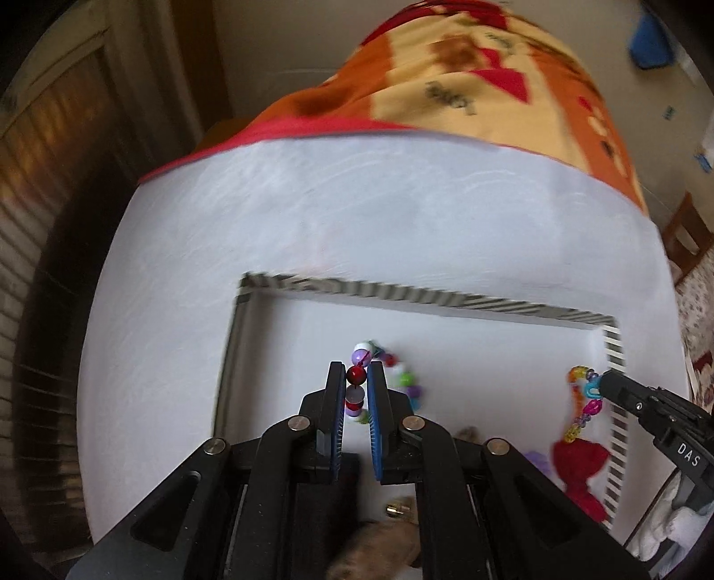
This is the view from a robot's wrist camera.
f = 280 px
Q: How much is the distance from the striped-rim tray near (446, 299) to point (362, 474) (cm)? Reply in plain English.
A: Point (362, 474) lies at a distance from the striped-rim tray near (446, 299) of about 13.1 cm.
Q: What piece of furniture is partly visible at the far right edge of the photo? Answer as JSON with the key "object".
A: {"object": "chair"}
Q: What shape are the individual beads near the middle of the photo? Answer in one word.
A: Round
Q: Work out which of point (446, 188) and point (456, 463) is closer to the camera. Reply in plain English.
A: Looking at point (446, 188) and point (456, 463), the camera sits closer to point (456, 463).
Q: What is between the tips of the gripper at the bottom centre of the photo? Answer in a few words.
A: A string of colourful beads
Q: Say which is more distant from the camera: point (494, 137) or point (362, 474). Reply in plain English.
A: Of point (494, 137) and point (362, 474), the camera is farther from point (494, 137).
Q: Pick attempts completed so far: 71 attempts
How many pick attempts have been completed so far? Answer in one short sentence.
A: So far, 71 attempts have been completed.
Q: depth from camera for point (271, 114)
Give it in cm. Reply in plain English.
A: The camera is separated from point (271, 114) by 19.2 cm.
